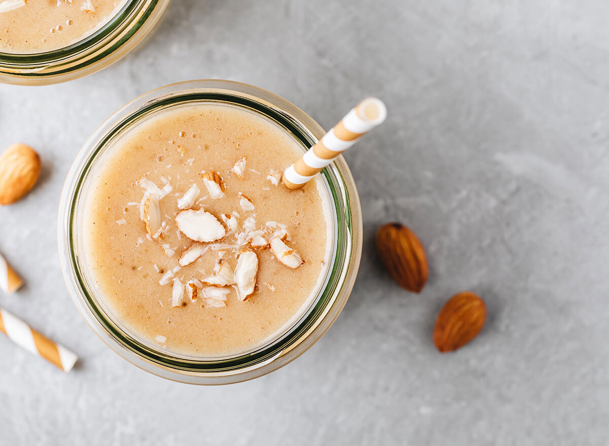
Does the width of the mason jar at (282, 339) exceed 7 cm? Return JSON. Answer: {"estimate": true}
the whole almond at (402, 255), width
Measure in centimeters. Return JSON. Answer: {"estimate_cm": 1.4}
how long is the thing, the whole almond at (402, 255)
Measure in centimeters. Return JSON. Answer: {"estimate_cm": 2.5}
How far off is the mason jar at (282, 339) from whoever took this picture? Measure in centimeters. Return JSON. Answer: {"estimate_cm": 20.7}
